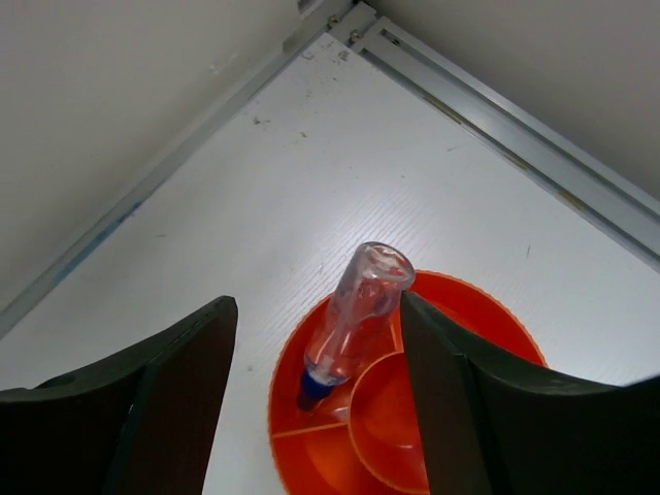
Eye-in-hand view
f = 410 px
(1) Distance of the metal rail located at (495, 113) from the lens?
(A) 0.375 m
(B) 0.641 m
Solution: A
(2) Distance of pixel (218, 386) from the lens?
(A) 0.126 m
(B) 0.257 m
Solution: A
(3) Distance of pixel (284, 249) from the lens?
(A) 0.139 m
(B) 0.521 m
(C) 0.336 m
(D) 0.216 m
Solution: C
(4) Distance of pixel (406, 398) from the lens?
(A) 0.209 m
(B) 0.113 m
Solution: A
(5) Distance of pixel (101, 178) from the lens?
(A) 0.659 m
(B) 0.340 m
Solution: B
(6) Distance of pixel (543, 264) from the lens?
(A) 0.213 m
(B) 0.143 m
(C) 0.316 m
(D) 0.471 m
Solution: C
